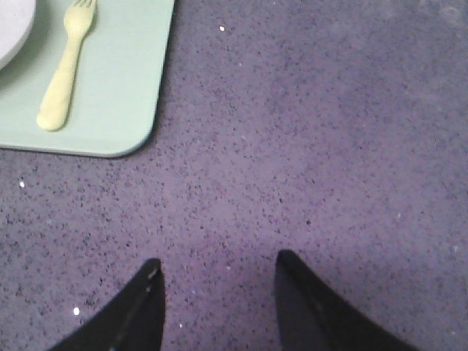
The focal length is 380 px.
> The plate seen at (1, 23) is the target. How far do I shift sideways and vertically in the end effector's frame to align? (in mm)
left by 206mm and up by 79mm
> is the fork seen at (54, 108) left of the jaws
yes
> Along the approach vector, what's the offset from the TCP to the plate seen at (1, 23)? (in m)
0.291m
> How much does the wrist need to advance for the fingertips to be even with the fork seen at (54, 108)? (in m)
0.222m
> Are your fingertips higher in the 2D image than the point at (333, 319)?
yes
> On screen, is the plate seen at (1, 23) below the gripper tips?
no
